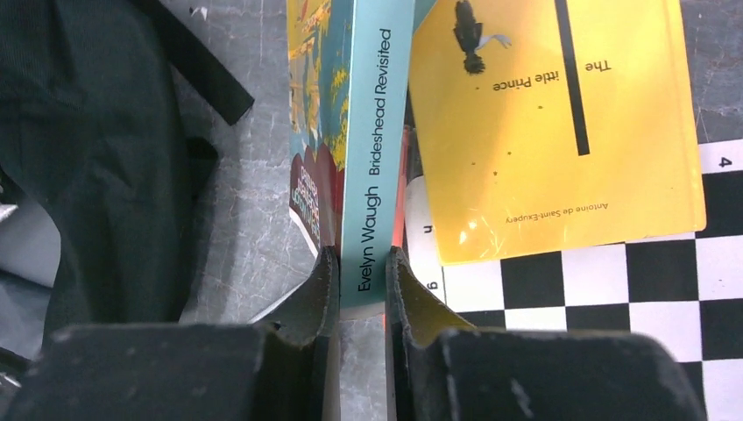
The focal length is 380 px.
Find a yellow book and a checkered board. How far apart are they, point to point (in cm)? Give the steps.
Yellow book: pixel (561, 132), depth ≈ 21.4 cm
Checkered board: pixel (613, 281), depth ≈ 23.0 cm
Gap across the image ≈ 9.7 cm
Depth gap = 23.0 − 21.4 = 1.6 cm
Distance = √(gap across the image² + depth gap²) = √(9.7² + 1.6²) = 9.8 cm
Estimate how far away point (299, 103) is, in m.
0.200
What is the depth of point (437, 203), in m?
0.231
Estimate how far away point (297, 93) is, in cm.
20.1
